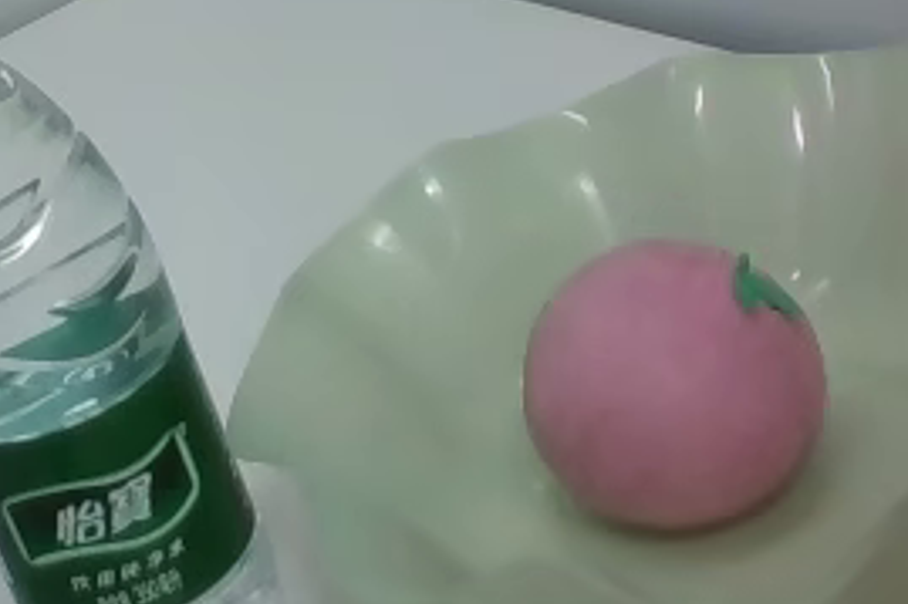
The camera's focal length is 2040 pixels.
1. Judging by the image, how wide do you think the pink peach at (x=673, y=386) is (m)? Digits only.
0.063
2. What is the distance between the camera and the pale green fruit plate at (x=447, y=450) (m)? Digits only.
0.485
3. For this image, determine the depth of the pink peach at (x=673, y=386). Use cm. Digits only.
42.8
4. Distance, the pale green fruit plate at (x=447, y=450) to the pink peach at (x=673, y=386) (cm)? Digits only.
7.3
